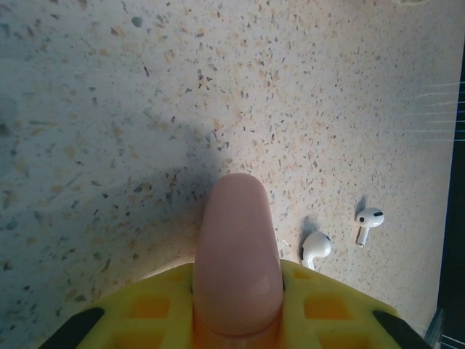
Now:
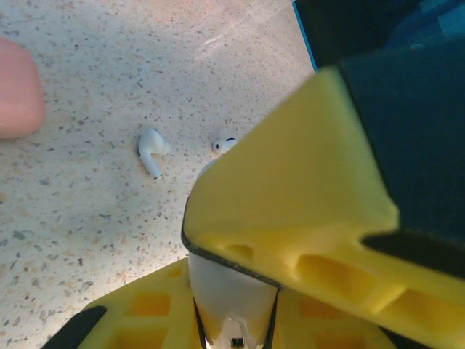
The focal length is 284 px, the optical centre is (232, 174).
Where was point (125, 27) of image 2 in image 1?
[317, 84]
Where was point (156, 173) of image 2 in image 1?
hidden
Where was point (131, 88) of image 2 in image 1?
[308, 172]
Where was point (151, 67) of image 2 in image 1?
[328, 134]
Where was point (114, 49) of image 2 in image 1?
[302, 124]
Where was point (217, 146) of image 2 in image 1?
[362, 219]
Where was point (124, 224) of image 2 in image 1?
hidden
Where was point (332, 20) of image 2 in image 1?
out of view
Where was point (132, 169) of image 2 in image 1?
hidden
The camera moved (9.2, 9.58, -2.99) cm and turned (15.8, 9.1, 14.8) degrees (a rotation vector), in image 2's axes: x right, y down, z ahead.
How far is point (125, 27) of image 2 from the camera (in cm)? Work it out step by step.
Same point in image 1: (317, 84)
Lens distortion: small
Corrected for the turn = (317, 84) rotated by (-15.8, -9.1, -14.8) degrees = (253, 154)
Parallax in x = 253 - 125 = 128 px
Pixels from centre = 253 - 232 = 21 px
Depth = (focal length * move right - pixels from centre * move ahead) / parallax = (284 * 9.2 - 21 * (-2.99)) / 128 = (2612.8 - (-62.79)) / 128 = 2675.59 / 128 = 20.9 cm
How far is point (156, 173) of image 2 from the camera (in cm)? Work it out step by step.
Same point in image 1: hidden, so can't triangulate
Depth: about 18.2 cm
